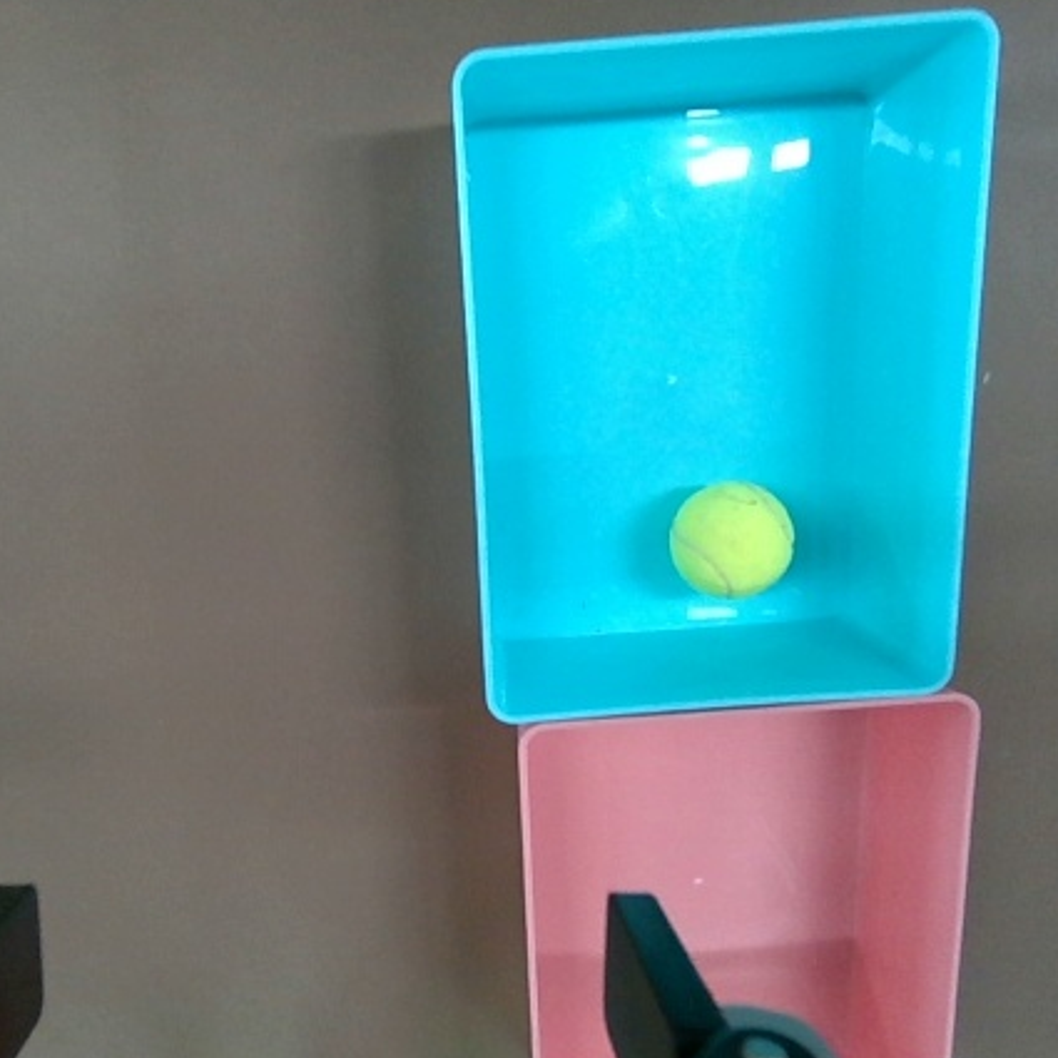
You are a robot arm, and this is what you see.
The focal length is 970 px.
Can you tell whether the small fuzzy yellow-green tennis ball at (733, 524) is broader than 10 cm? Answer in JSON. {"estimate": false}
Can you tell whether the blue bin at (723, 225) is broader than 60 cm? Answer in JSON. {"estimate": false}
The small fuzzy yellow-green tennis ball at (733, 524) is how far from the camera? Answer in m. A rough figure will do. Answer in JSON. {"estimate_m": 0.52}
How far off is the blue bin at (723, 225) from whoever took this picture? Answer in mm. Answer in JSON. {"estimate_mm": 530}
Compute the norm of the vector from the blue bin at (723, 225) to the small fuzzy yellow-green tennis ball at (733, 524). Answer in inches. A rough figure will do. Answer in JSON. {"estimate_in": 7}
